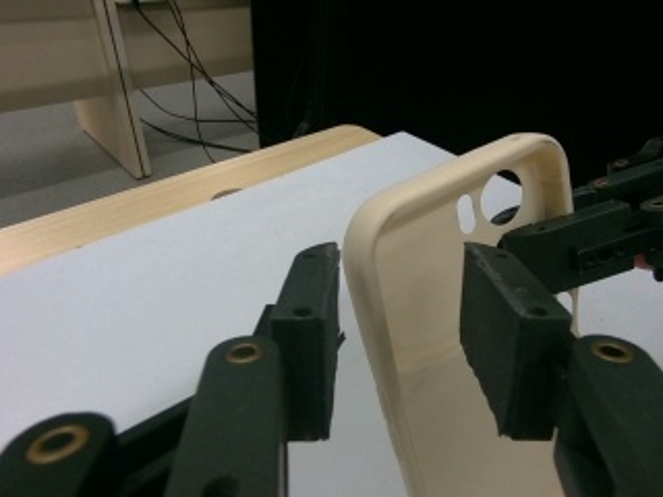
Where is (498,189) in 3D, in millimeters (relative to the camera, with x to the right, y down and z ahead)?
(185, -65, 484)

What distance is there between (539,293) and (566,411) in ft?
0.065

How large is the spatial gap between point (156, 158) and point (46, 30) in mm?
592

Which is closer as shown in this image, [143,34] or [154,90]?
[143,34]

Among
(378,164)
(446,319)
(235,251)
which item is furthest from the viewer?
(378,164)

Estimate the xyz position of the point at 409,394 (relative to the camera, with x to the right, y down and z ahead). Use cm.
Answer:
(2.4, 4.4, 13.5)

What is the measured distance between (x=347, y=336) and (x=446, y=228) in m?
0.193

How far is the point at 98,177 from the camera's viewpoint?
5.844 feet

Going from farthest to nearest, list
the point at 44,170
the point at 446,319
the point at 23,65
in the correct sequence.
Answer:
the point at 44,170
the point at 23,65
the point at 446,319

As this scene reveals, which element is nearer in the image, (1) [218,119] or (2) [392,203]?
(2) [392,203]

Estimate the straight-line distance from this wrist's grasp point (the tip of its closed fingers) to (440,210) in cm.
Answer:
2.9

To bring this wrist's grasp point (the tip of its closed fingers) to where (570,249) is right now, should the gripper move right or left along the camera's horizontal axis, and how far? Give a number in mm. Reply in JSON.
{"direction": "right", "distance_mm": 57}

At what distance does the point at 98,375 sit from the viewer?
280mm

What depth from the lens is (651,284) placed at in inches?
14.59

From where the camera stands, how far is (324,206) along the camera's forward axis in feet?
1.455

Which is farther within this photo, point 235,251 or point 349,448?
point 235,251

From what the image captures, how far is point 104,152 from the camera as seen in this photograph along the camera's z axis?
76.41 inches

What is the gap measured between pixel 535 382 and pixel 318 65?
145.8cm

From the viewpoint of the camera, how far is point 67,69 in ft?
4.730

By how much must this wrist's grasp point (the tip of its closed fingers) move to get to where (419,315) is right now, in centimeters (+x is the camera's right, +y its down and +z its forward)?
(0.8, 1.2, 2.0)

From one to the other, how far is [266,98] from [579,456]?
5.253 ft

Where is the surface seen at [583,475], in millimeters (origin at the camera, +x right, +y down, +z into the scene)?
(34, 31, 59)

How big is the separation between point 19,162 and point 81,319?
6.166 ft

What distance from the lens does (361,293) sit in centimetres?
11.2

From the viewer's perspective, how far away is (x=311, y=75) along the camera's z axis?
145.2 cm

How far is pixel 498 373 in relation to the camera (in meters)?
0.077

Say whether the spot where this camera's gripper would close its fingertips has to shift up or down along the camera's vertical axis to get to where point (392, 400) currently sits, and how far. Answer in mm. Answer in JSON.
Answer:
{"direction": "down", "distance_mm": 35}
